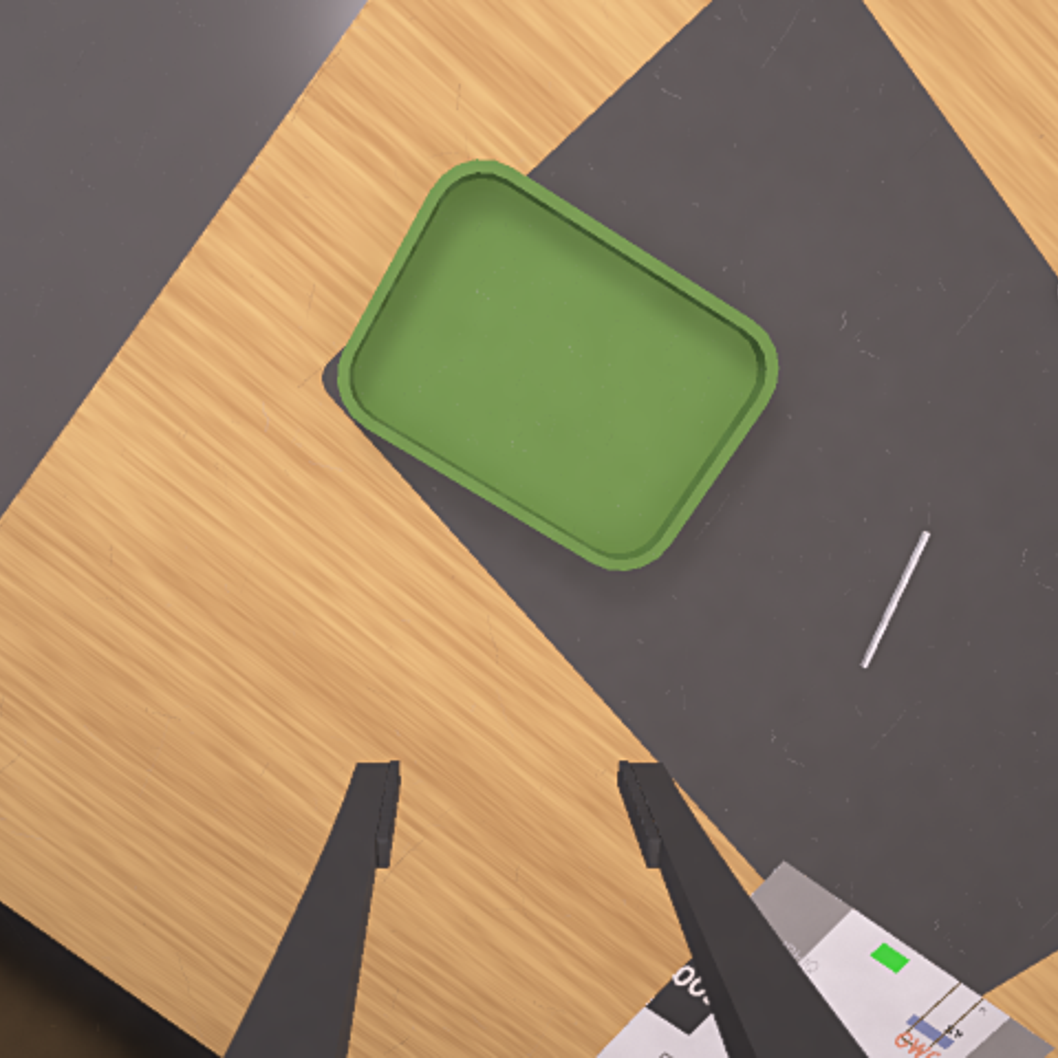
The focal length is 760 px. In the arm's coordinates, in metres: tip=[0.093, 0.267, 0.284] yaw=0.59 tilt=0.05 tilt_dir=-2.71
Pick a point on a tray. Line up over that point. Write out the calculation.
Tray: at (554, 366)
Spot straight below the gripper: (500, 520)
Offset right in the picture ≈ 0.025 m
Offset up in the picture ≈ 0.079 m
Picture right, in the arm's axes = (cos(yaw), sin(yaw)) = (cos(0.59), sin(0.59)) = (0.831, 0.556)
Picture up, in the arm's axes = (-sin(yaw), cos(yaw)) = (-0.556, 0.831)
Move = offset right · picture right + offset up · picture up = 0.025 · (0.831, 0.556) + 0.079 · (-0.556, 0.831) = (-0.023, 0.080) m
Goal = tip + move = (0.093, 0.267) + (-0.023, 0.080) = (0.070, 0.347) m
Distance to move = √((-0.023)² + 0.080²) = 0.083 m
Lined up to begin with (within 0.02 m)? 0.083 ≥ 0.02, so no
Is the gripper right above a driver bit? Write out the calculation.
Driver bit: at (895, 598)
Spot straight below the gripper: (500, 520)
Offset right in the picture ≈ 0.207 m
Offset up in the picture ≈ -0.038 m
Picture right, in the arm's axes = (cos(yaw), sin(yaw)) = (cos(0.59), sin(0.59)) = (0.831, 0.556)
Picture up, in the arm's axes = (-sin(yaw), cos(yaw)) = (-0.556, 0.831)
Move = offset right · picture right + offset up · picture up = 0.207 · (0.831, 0.556) + (-0.038) · (-0.556, 0.831) = (0.193, 0.084) m
Goal = tip + move = (0.093, 0.267) + (0.193, 0.084) = (0.286, 0.351) m
Distance to move = √(0.193² + 0.084²) = 0.210 m
Lined up (within 0.02 m)? 0.210 ≥ 0.02, so no
